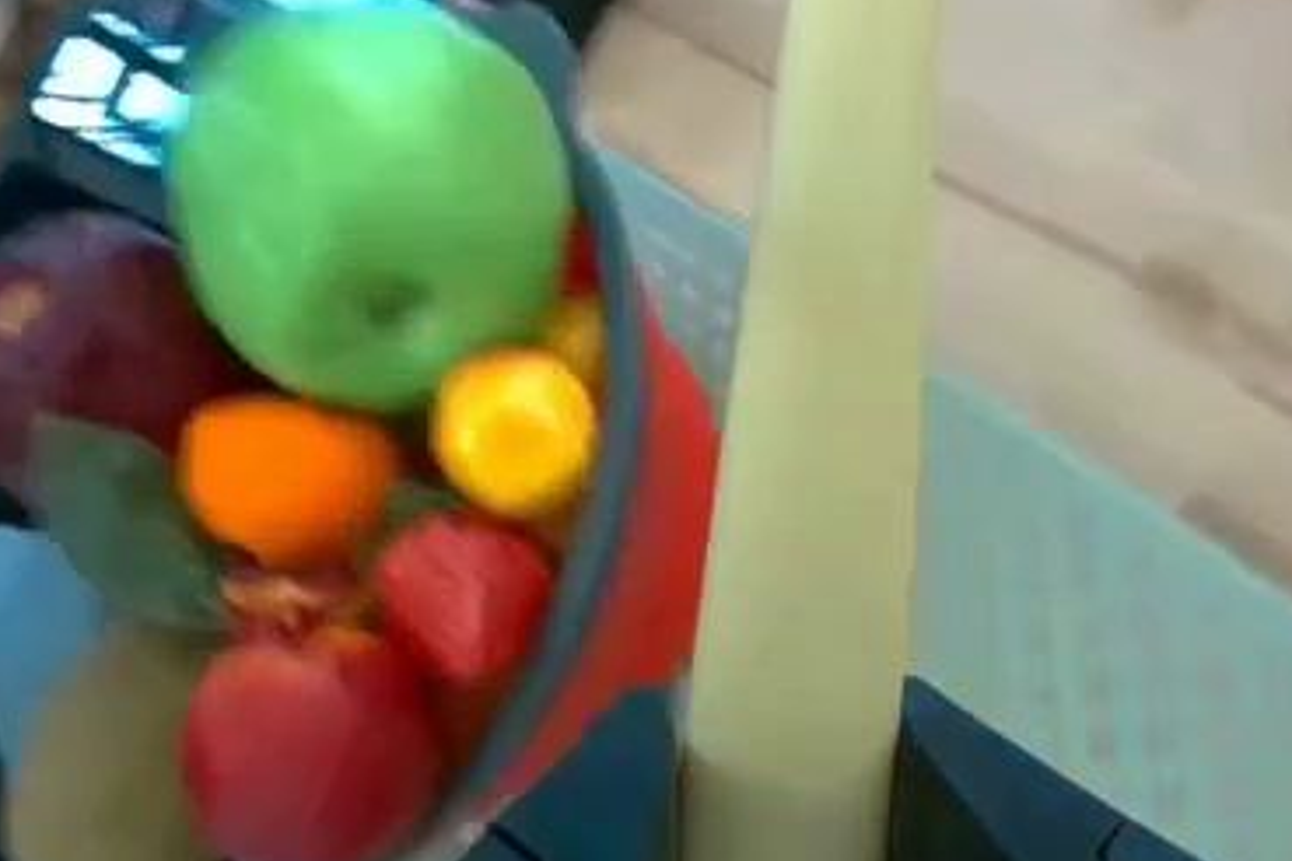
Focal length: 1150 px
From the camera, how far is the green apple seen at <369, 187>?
19.6 cm
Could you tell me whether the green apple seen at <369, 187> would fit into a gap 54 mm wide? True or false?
false
